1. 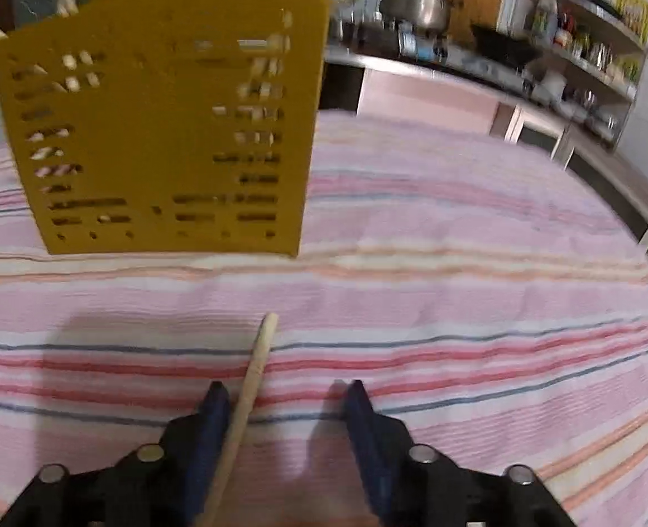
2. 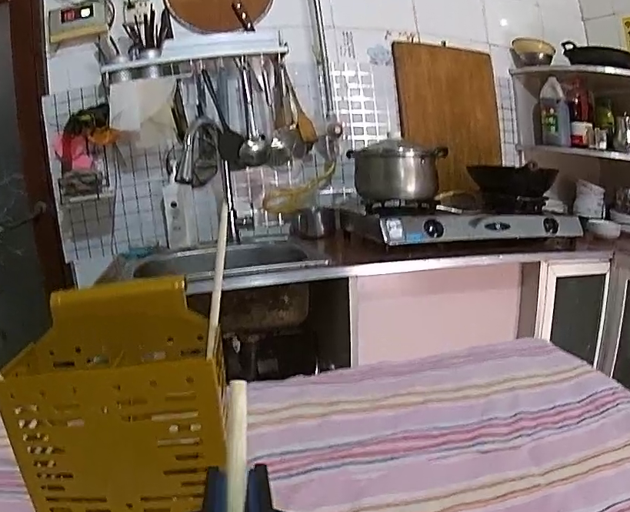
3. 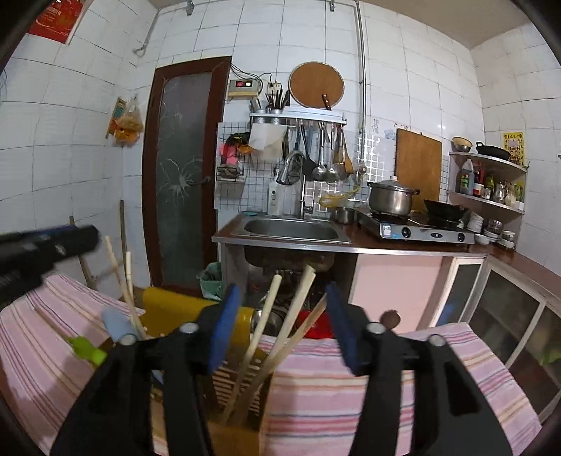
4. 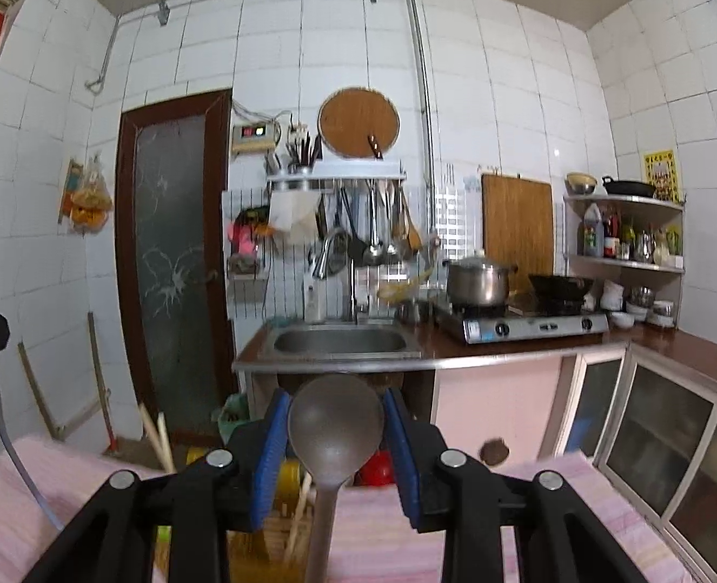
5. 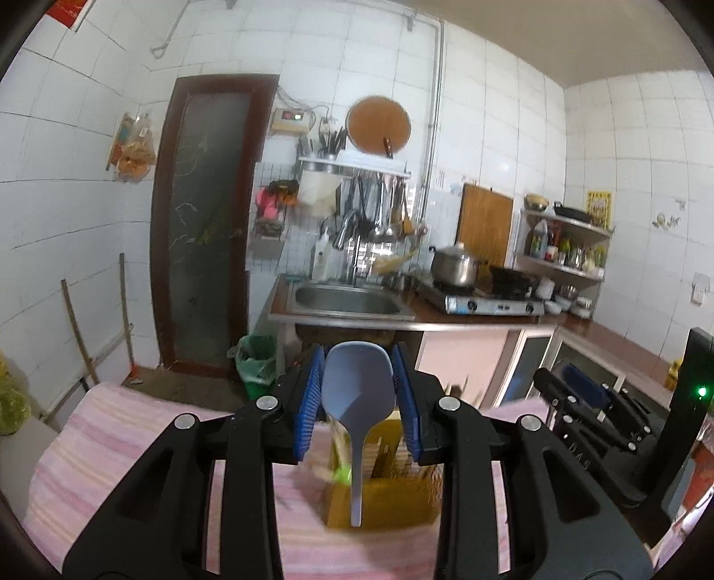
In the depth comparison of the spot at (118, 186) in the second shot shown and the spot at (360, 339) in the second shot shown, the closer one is the spot at (360, 339) in the second shot shown.
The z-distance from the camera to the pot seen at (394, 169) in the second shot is 51 inches.
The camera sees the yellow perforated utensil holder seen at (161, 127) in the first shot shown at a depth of 5 inches.
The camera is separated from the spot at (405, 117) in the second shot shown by 66 inches.
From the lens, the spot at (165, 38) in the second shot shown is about 56 inches away.
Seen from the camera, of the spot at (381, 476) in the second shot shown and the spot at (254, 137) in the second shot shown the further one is the spot at (254, 137) in the second shot shown.
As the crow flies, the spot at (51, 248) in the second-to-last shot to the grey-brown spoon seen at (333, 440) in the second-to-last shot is 71 inches.
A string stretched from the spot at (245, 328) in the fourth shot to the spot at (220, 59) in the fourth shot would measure 55 inches.
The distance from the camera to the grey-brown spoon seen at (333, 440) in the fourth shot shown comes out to 4 inches.
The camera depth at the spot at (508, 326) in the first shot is 7 inches.
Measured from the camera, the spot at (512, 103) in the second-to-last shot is 58 inches away.
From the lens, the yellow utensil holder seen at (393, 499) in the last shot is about 9 inches away.
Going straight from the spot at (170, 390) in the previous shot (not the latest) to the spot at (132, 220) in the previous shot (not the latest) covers 37 inches.
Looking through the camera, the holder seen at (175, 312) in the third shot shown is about 6 inches away.
